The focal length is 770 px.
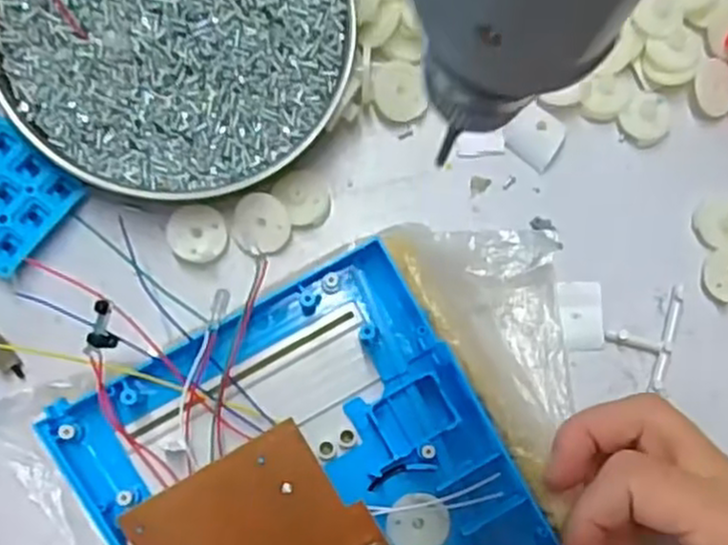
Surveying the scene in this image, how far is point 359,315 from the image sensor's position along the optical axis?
0.285 metres

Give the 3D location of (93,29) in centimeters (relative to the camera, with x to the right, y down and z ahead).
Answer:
(-10.3, -9.1, 33.5)

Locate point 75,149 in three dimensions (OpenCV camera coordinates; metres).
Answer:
(-0.108, -0.044, 0.323)

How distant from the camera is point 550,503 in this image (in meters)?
0.263

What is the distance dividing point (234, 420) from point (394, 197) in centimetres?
12.2

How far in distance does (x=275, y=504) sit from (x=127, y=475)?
52mm

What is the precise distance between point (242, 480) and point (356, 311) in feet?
0.239

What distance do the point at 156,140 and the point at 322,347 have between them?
11.3 centimetres

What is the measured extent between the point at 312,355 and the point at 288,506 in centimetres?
5.5

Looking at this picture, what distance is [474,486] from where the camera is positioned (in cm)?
27.1

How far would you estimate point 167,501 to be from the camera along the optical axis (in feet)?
0.861

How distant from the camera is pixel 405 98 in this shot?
0.335 meters

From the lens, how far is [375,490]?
276 millimetres

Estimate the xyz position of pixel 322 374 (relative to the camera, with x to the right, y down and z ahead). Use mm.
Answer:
(-14, 39, 280)

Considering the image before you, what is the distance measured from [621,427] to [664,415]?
0.016 m

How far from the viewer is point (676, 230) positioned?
327 millimetres

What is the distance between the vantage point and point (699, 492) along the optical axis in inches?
8.97

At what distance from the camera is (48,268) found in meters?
0.326
